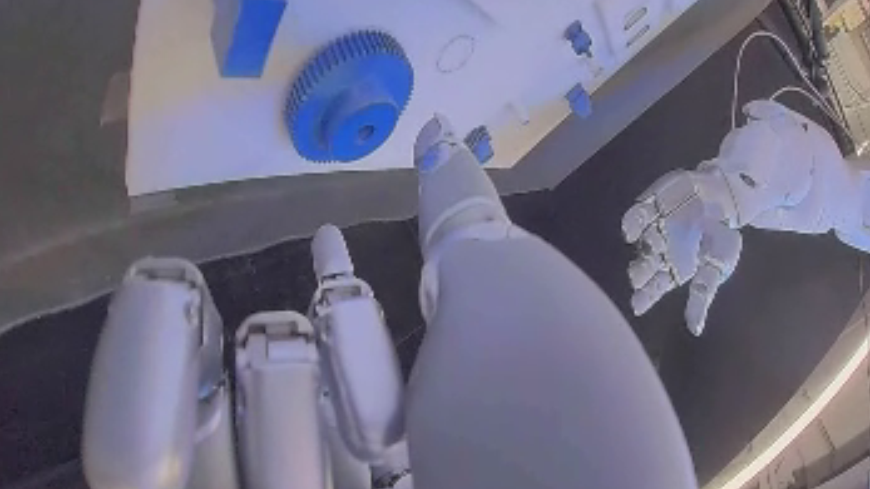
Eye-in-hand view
### The blue block or the gear: which one is farther away from the camera?
the gear

### Planning a pinch grasp on the gear: how wide is it? Don't use digits.
fifty-seven millimetres

